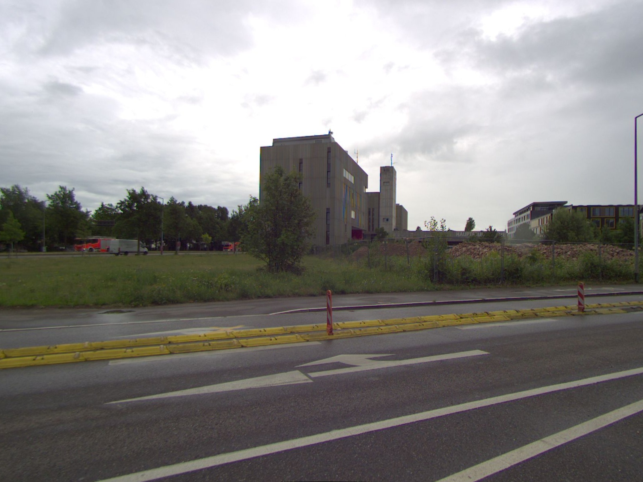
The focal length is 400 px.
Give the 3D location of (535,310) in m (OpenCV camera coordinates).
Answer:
(5.11, 1.59, 9.32)

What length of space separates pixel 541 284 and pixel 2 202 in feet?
279

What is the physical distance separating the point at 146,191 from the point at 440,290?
58743mm

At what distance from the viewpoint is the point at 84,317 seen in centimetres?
844

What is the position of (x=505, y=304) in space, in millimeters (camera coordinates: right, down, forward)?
(5290, 1749, 11261)

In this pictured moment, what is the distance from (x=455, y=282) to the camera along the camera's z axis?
15.7 meters

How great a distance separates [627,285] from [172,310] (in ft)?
63.3

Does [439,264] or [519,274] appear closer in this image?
[439,264]

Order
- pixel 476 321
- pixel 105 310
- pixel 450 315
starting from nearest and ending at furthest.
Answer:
pixel 476 321 < pixel 450 315 < pixel 105 310

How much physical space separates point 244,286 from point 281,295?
1122 mm

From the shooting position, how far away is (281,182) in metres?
20.5

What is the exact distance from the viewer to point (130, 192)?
6186cm

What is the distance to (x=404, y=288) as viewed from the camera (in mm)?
14040

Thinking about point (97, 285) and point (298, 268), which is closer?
point (97, 285)

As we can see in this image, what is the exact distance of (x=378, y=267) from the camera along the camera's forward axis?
22.1 m

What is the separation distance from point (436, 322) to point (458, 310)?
2.30m

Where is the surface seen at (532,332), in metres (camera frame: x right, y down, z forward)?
(3.82, 1.60, 7.10)

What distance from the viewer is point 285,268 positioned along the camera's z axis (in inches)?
759

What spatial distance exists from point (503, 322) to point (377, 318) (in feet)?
8.62

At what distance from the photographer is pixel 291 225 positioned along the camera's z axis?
64.5 ft

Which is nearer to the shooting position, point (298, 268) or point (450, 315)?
point (450, 315)

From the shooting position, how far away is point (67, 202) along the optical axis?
80.2 m

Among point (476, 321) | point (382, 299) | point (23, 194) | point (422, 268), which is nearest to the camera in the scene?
point (476, 321)
